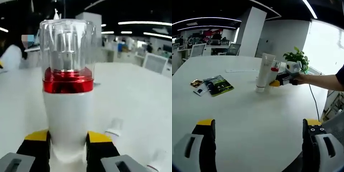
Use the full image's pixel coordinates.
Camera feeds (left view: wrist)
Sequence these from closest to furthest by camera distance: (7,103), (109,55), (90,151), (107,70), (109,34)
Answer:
(90,151) < (7,103) < (107,70) < (109,55) < (109,34)

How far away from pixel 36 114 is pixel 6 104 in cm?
11.0

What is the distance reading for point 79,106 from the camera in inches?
2.85

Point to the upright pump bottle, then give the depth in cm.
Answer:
(68,92), 6.6 cm

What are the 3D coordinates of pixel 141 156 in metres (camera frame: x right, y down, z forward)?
(0.102, 0.119, 0.122)

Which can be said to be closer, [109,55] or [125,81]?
[125,81]

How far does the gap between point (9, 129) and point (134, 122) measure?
0.891ft

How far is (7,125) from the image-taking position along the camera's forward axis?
6.01 inches

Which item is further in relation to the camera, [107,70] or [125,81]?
[107,70]

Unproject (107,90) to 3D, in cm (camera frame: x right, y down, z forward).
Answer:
(7.6, 1.5, 35.2)

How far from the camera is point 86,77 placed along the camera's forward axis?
7.0 centimetres

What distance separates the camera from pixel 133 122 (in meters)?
0.205

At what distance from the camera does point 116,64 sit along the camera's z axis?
0.830 metres

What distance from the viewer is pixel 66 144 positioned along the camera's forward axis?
8.3cm

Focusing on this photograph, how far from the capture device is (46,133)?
88mm

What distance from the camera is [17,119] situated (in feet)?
0.577

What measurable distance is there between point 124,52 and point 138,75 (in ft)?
7.343

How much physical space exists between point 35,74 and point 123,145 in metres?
0.497
